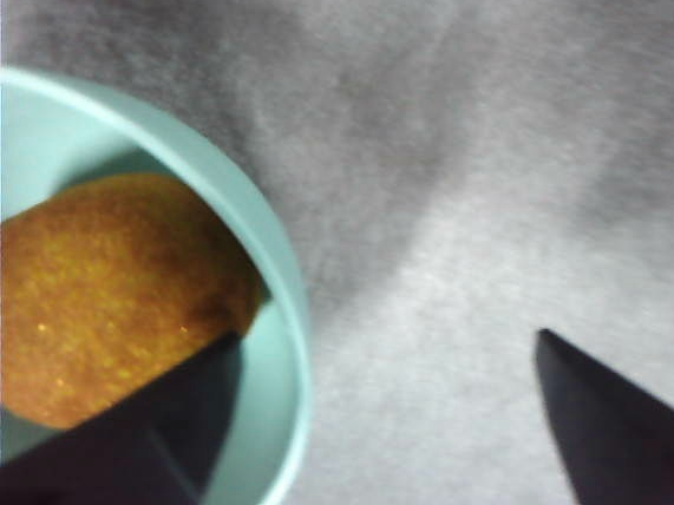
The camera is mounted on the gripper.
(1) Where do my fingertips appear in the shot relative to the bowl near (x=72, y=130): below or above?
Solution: below
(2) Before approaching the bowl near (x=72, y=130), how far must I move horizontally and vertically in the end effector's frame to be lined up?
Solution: left: 7.6 cm, up: 4.6 cm
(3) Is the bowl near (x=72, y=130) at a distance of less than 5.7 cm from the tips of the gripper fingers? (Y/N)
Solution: N
